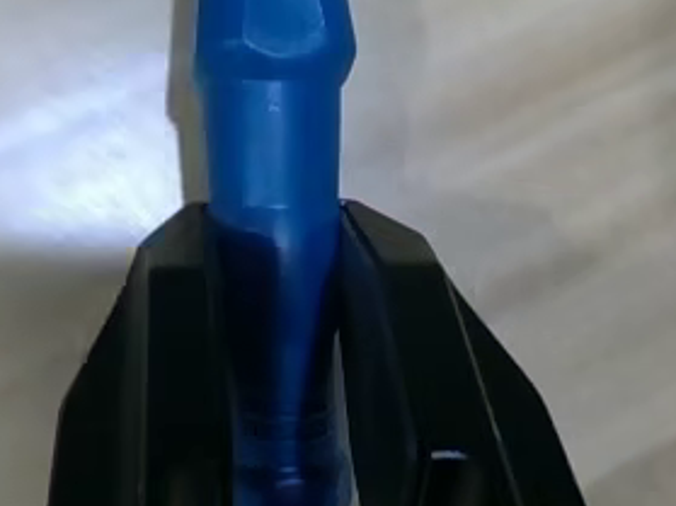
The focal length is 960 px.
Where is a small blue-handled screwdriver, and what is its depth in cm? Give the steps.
Pixel: (277, 88)
Opposite edges: (206, 180), (337, 178)
Span in pixels = sqrt((337 - 206)^2 + (180 - 178)^2) = 131 px
Real span: about 1.6 cm
Distance = focal length * real span / span in pixels = 960 * 1.6 / 131 = 11.7 cm
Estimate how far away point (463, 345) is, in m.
0.09
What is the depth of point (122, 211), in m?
0.15
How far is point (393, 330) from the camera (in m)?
0.10
